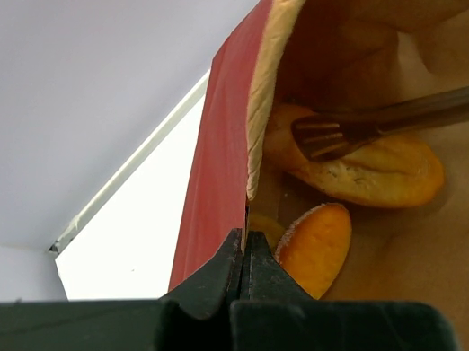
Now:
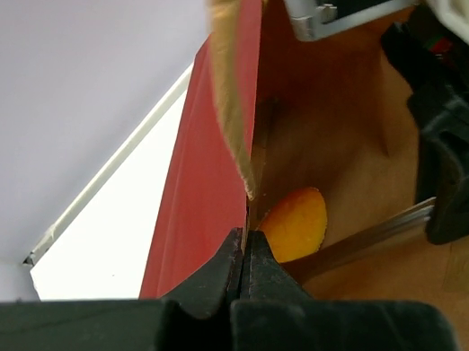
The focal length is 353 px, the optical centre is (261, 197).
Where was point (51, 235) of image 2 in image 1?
[75, 226]
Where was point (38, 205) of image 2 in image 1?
[63, 196]
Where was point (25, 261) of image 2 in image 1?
[50, 249]
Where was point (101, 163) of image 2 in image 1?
[124, 158]
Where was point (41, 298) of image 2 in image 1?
[65, 286]
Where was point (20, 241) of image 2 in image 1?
[46, 229]
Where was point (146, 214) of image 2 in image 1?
[167, 212]
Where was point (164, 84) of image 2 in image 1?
[189, 81]
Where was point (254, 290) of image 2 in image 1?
on the gripper
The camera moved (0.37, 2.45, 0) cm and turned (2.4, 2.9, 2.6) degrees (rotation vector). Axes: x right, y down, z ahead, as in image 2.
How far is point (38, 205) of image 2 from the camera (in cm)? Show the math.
In image 1: (63, 196)
Lens distortion: small
Corrected for the turn = (63, 196) rotated by (-2.4, -2.9, -2.6) degrees = (39, 221)
Disparity in y = 221 - 205 = 16 px
Pixels from centre = 221 - 197 = 24 px
Depth = (focal length × move down - pixels from centre × move ahead) / disparity = (353 × 2.45 - 24 × 0) / 16 = (864.85 - 0) / 16 = 864.85 / 16 = 54.1 cm
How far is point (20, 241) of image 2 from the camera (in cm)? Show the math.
In image 1: (46, 229)
Lens distortion: small
Corrected for the turn = (46, 229) rotated by (-2.4, -2.9, -2.6) degrees = (22, 256)
Disparity in y = 256 - 241 = 15 px
Pixels from centre = 256 - 197 = 59 px
Depth = (focal length × move down - pixels from centre × move ahead) / disparity = (353 × 2.45 - 59 × 0) / 15 = (864.85 - 0) / 15 = 864.85 / 15 = 57.7 cm
